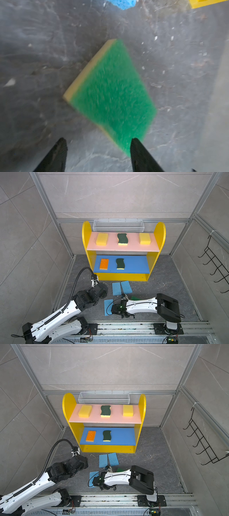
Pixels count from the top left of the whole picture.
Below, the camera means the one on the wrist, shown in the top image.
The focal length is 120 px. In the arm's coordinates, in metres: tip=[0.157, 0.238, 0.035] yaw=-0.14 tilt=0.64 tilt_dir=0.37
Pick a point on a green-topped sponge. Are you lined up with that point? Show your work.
Green-topped sponge: at (113, 94)
Where the gripper would land if lowered vertically: (81, 125)
Offset right in the picture ≈ 0.027 m
Offset up in the picture ≈ 0.029 m
Picture right, in the arm's axes = (cos(yaw), sin(yaw)) = (cos(-0.14), sin(-0.14)) = (0.990, -0.140)
Picture up, in the arm's axes = (-sin(yaw), cos(yaw)) = (0.140, 0.990)
Move = offset right × picture right + offset up × picture up = 0.027 × (0.990, -0.140) + 0.029 × (0.140, 0.990) = (0.031, 0.025) m
Target = tip + move = (0.157, 0.238) + (0.031, 0.025) = (0.188, 0.263) m
Length of the move = √(0.031² + 0.025²) = 0.040 m
Lined up (within 0.02 m)? 0.040 ≥ 0.02, so no
